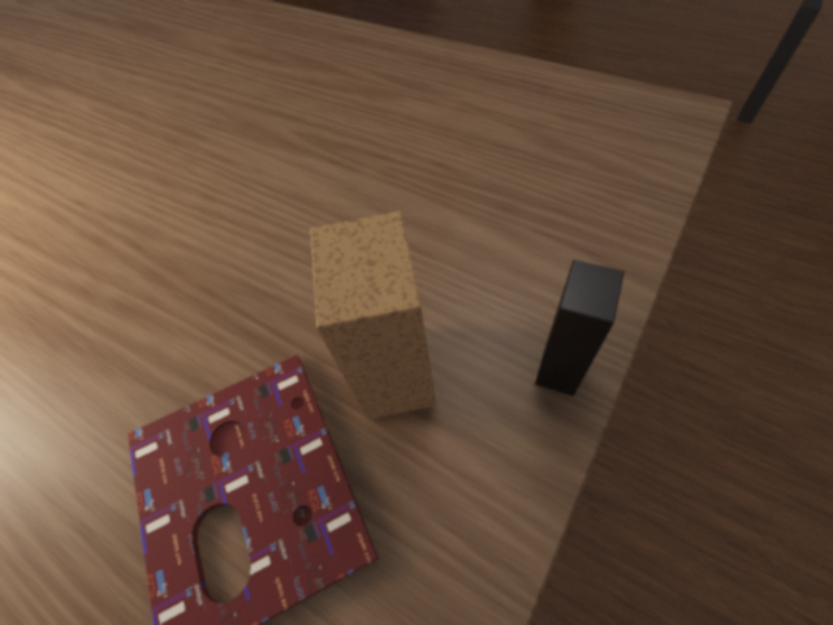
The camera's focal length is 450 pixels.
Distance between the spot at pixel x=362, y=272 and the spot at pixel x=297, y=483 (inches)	7.1 in
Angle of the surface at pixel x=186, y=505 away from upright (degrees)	90°
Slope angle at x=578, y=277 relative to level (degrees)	0°
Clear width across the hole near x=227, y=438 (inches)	1.2 in
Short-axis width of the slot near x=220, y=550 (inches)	1.4 in
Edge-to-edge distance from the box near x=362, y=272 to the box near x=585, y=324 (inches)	3.2 in
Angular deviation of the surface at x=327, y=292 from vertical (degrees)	90°
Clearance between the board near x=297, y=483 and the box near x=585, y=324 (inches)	6.5 in
